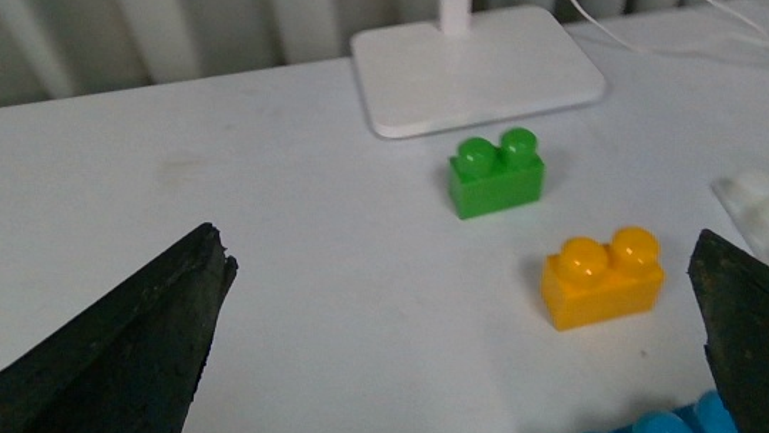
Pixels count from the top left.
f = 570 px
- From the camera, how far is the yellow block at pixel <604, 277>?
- Approximately 13.0 in
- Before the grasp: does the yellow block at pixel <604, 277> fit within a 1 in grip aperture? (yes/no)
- No
